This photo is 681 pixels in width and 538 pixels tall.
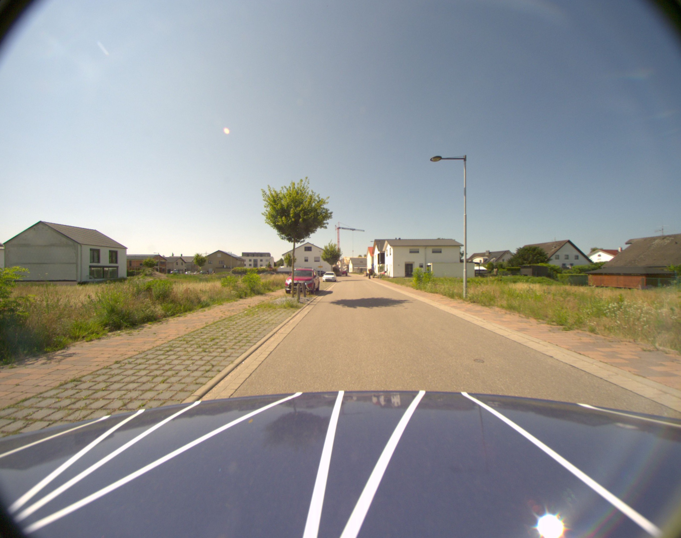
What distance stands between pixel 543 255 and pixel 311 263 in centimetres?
5669

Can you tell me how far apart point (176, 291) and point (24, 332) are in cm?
477

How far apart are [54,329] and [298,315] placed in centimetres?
590

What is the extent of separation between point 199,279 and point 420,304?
4179 cm

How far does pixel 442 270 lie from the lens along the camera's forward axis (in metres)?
39.3

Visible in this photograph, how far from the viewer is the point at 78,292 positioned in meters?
20.5

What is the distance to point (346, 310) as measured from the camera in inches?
383

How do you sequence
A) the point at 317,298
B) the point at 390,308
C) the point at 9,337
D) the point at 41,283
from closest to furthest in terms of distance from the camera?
1. the point at 9,337
2. the point at 41,283
3. the point at 390,308
4. the point at 317,298

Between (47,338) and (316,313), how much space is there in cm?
664

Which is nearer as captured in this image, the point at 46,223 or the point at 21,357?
the point at 21,357

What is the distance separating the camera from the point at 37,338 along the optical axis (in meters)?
4.51

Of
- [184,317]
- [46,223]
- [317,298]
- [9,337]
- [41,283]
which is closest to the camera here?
[9,337]

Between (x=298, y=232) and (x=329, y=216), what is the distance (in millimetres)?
1918

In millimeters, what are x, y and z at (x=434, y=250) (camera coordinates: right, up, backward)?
(16456, 3818, -42418)

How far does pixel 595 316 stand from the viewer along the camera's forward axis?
6.65m

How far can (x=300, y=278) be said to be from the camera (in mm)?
15166

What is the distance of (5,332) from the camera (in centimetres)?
414

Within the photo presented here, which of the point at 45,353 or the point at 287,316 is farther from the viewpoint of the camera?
the point at 287,316

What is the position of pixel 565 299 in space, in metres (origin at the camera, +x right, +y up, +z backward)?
(8.04, -1.00, -8.62)

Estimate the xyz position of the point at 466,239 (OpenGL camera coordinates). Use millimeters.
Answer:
(5505, 1407, -10579)

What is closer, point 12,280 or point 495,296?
point 12,280

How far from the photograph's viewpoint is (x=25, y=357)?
13.6 feet

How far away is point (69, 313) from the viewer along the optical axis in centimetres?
602
